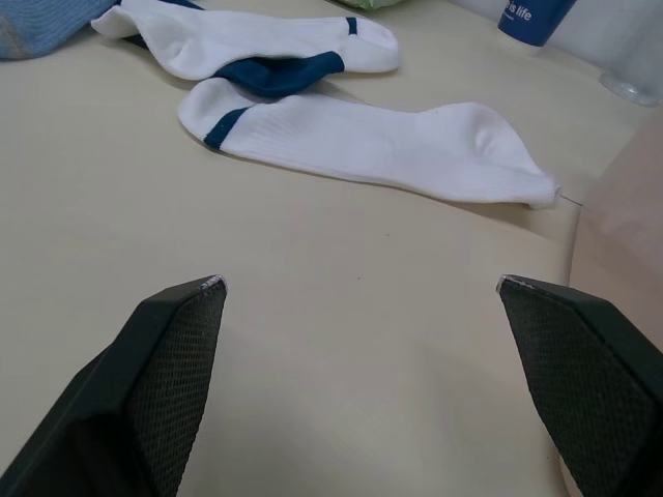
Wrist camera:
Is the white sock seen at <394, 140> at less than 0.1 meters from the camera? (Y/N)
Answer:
N.
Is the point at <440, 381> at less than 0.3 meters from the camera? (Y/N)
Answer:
Y.
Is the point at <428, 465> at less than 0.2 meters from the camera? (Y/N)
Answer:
Y.
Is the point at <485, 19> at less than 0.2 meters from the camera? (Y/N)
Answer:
N.
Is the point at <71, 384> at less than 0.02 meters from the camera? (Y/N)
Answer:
N.
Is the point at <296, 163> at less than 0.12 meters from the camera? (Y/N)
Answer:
N.
